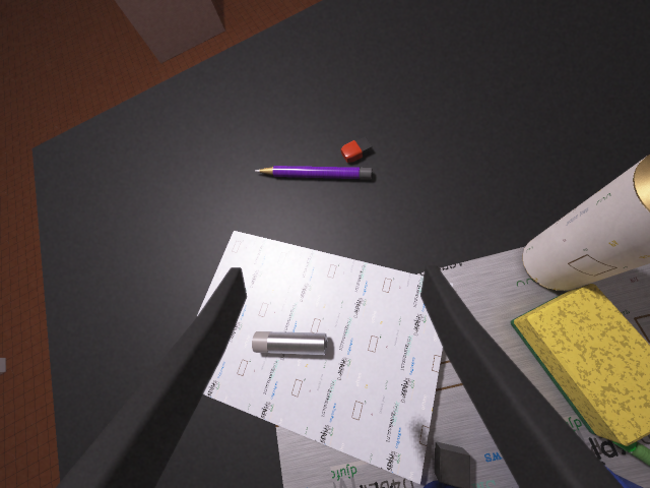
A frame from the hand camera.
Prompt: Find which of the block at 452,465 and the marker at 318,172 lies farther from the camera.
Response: marker

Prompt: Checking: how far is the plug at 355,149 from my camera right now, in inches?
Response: 13.1

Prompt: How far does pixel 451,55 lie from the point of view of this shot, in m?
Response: 0.378

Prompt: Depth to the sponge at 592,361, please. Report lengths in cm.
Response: 20.8

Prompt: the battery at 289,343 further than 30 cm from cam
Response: No.

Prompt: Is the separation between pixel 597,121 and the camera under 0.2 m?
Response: No.

